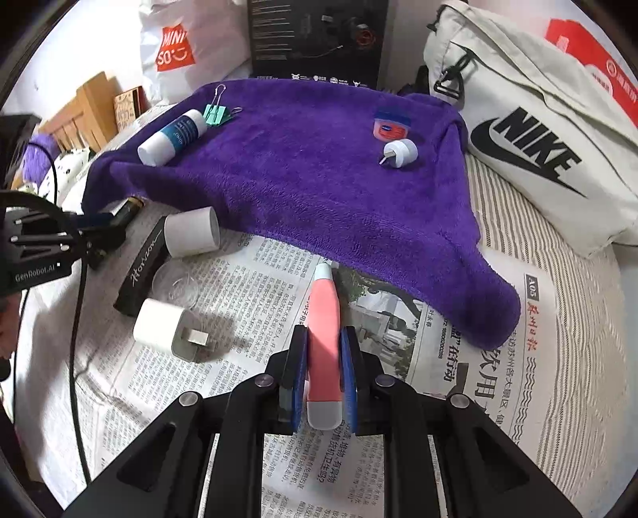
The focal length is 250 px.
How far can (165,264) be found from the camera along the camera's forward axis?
14.6cm

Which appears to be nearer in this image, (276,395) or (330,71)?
(276,395)

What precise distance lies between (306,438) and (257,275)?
9.7 cm

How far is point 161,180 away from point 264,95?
0.195m

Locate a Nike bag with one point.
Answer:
(518, 132)

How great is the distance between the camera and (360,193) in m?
0.176

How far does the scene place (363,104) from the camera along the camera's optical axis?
23.1 cm

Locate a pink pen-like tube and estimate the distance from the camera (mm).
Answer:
(323, 327), 116 mm

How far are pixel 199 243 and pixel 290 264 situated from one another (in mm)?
59

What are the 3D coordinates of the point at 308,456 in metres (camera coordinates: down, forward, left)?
(0.089, 0.094, 0.008)

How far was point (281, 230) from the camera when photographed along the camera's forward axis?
0.479ft

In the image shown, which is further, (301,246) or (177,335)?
(301,246)

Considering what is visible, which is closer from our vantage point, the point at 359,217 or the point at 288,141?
the point at 359,217

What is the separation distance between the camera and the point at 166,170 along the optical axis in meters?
0.143

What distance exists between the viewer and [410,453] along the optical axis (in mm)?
46

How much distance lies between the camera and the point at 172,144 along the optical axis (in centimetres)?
18.5

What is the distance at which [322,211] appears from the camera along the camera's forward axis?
0.406 feet

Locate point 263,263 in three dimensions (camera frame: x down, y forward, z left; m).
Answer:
(-0.005, 0.149, 0.038)

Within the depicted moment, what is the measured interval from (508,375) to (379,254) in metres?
0.113

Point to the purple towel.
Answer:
(319, 171)
